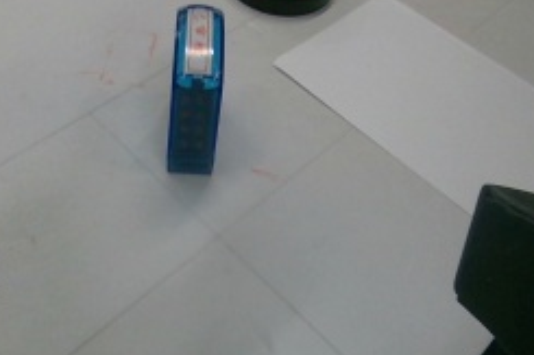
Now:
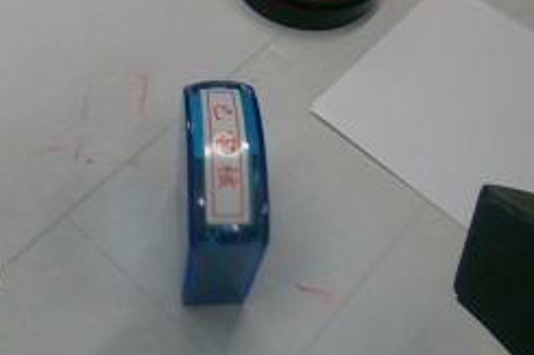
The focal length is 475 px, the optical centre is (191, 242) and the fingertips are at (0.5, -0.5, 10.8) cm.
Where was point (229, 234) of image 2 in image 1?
[197, 80]
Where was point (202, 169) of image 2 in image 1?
[183, 56]
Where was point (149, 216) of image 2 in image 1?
[149, 118]
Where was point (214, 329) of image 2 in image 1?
[188, 189]
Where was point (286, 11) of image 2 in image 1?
[262, 0]
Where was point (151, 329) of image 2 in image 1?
[143, 185]
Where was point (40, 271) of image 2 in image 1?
[68, 144]
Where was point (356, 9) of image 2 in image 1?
[314, 2]
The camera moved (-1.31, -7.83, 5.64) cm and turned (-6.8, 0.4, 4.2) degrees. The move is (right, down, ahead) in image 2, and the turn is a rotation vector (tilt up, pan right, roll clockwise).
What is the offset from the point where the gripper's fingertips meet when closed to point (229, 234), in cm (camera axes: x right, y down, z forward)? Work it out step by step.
Same point in image 1: (197, 80)
Lens distortion: small
Without the rotation = (197, 80) rotated by (6.8, -0.4, -4.2) degrees = (179, 14)
Disparity in y = 14 - 234 = -220 px
Pixels from centre = 14 - 242 = -228 px
Depth = (focal length * move down - pixels from centre * move ahead) / disparity = (475 * (-7.83) - (-228) * 5.64) / (-220) = (-3719.25 - (-1285.92)) / (-220) = -2433.33 / (-220) = 11.1 cm
Right of the camera = (x - centre x) * depth / focal length = (229 - 191) * 11.1 / 475 = 0.9 cm
Down from the camera = (y - centre y) * depth / focal length = (234 - 242) * 11.1 / 475 = -0.2 cm
From the fingertips = (right, down, depth) - fingertips = (0.9, -0.2, 11.1) - (0.5, -0.5, 10.8) = (0.4, 0.3, 0.3) cm
If I closed now, would that point be between the fingertips? yes
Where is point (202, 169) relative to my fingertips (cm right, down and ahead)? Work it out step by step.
Same point in image 1: (183, 56)
Lens distortion: small
Without the rotation = (183, 56) rotated by (6.8, -0.4, -4.2) degrees = (163, -11)
Disparity in y = -11 - 169 = -180 px
Pixels from centre = -11 - 242 = -253 px
Depth = (focal length * move down - pixels from centre * move ahead) / disparity = (475 * (-7.83) - (-253) * 5.64) / (-180) = (-3719.25 - (-1426.92)) / (-180) = -2292.33 / (-180) = 12.7 cm
Right of the camera = (x - centre x) * depth / focal length = (202 - 191) * 12.7 / 475 = 0.3 cm
Down from the camera = (y - centre y) * depth / focal length = (169 - 242) * 12.7 / 475 = -2.0 cm
From the fingertips = (right, down, depth) - fingertips = (0.3, -2.0, 12.7) - (0.5, -0.5, 10.8) = (-0.2, -1.5, 1.9) cm
If I closed now, would that point be between the fingertips? no
